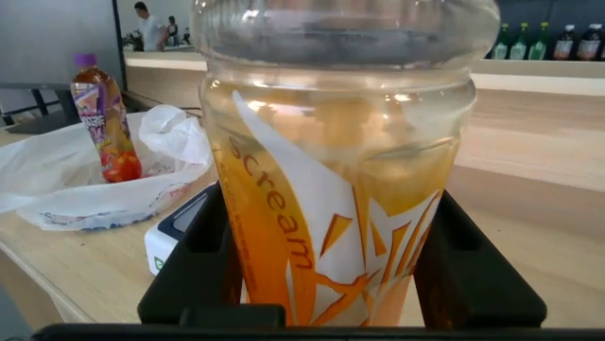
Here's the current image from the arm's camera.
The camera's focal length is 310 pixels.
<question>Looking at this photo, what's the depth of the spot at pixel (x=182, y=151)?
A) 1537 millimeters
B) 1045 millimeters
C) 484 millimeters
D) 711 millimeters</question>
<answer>C</answer>
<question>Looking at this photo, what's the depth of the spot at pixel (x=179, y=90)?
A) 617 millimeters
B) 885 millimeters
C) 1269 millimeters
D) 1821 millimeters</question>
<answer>B</answer>
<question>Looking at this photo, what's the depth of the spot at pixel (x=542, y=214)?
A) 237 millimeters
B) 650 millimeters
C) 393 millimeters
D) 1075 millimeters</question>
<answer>C</answer>
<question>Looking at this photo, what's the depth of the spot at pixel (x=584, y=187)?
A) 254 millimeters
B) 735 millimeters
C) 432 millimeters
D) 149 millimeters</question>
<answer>C</answer>
